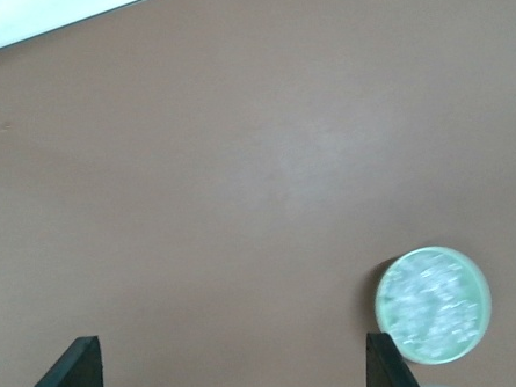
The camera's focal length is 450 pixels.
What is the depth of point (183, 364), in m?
0.548
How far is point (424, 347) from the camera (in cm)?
52.9
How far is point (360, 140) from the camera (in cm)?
59.1
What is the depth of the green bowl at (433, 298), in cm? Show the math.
Actual size ~ 13.5 cm
Edge pixels: (395, 259), (472, 348)
Size in pixels = sqrt((472 - 395)**2 + (348 - 259)**2) = 118 px
Distance from the camera = focal length * actual size / size in pixels = 450 * 13.5 / 118 = 51.5 cm
